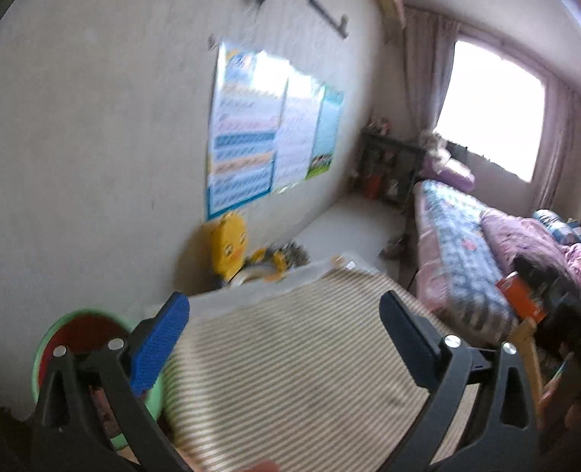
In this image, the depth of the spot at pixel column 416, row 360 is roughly 7.2 cm.
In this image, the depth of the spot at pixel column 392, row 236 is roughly 179.9 cm.
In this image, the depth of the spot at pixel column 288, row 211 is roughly 132.6 cm.
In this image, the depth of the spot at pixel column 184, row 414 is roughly 20.7 cm.
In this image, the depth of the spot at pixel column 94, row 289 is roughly 43.4 cm.
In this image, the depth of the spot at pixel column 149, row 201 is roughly 52.1 cm.
